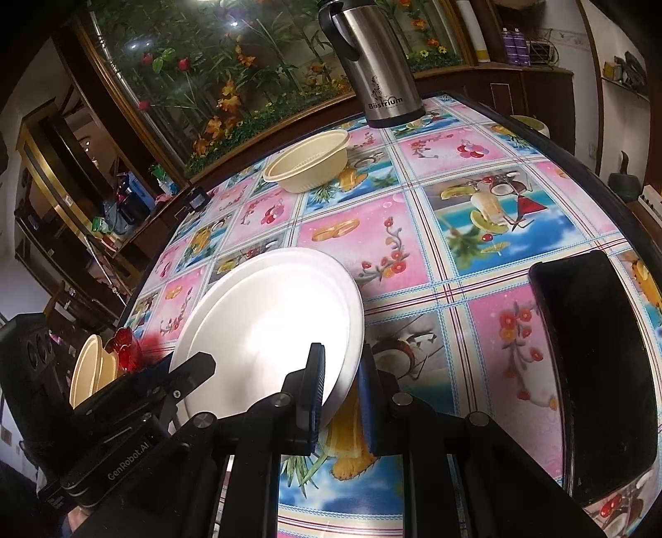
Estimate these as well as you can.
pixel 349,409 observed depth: 5.7 in
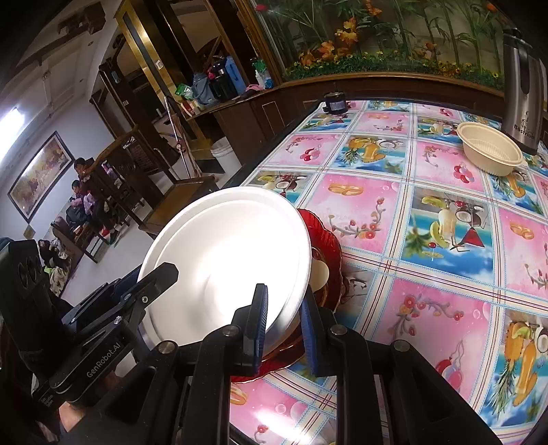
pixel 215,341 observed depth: 2.7 in
